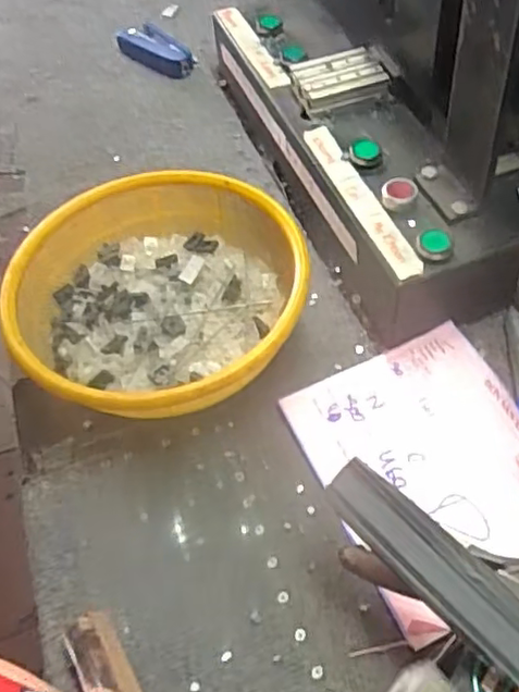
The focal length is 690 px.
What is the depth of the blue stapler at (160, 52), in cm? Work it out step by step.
Edge pixels: (117, 33), (193, 72)
Actual size ≈ 10.7 cm
Size in pixels = √((193 - 117)² + (72 - 33)²) = 85 px
Distance from the camera = focal length · actual size / size in pixels = 690 · 10.7 / 85 = 86.9 cm
